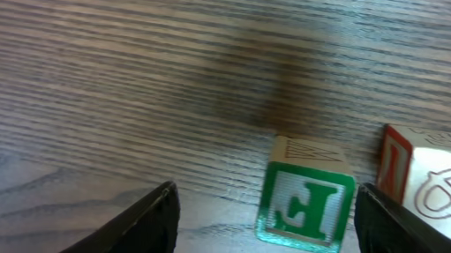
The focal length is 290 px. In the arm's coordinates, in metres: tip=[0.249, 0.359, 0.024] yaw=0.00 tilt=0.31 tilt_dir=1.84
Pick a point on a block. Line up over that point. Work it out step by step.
Block: pixel (310, 185)
Where the gripper would land: (265, 197)
Offset right in the picture ~ 0.015 m
Offset up in the picture ~ 0.005 m
Picture right, in the arm's axes = (cos(yaw), sin(yaw)) = (cos(0.00), sin(0.00)) = (1.000, 0.000)
Picture up, in the arm's axes = (-sin(yaw), cos(yaw)) = (0.000, 1.000)
Move = offset right * picture right + offset up * picture up = 0.015 * (1.000, 0.000) + 0.005 * (0.000, 1.000) = (0.015, 0.005) m
Goal = tip + move = (0.249, 0.359) + (0.015, 0.005) = (0.264, 0.364) m
Distance to move = sqrt(0.015**2 + 0.005**2) = 0.016 m
Lined up before moving (within 0.02 m)? 0.016 < 0.02, so yes
